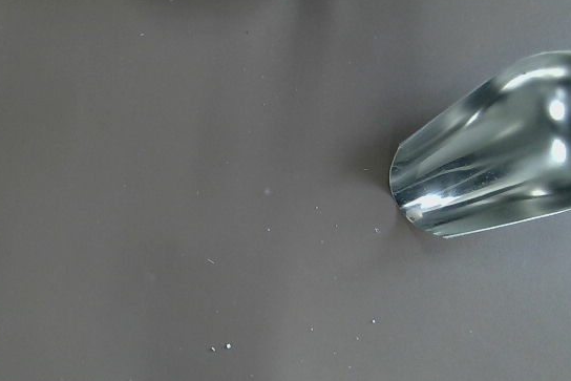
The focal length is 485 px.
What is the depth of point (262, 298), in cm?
34.2
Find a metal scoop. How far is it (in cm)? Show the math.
Position in the image: (497, 149)
Edge pixels: (481, 85), (514, 224)
Apparent size = √((514 - 481)² + (224 - 85)²) = 143 px
Physical size ≈ 9.3 cm
Distance = focal length · physical size / apparent size = 485 · 9.3 / 143 = 31.5 cm
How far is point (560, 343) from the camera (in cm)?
32.5
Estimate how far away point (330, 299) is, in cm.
33.8
